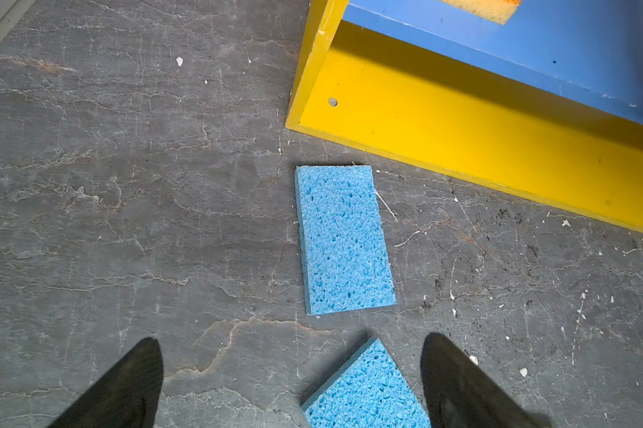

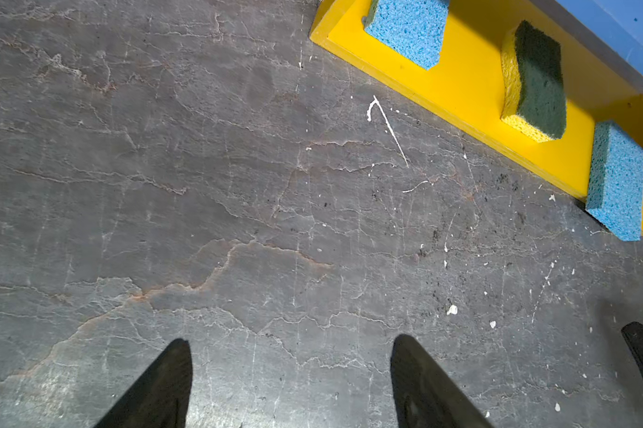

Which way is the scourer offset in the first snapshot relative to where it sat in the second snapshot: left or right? left
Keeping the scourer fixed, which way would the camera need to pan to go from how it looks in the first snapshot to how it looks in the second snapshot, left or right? left
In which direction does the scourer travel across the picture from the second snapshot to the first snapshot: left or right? left
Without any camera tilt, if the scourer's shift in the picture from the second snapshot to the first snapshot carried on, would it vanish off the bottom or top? bottom
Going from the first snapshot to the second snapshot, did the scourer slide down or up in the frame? up
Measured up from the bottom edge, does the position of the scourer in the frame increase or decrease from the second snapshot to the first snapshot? decrease
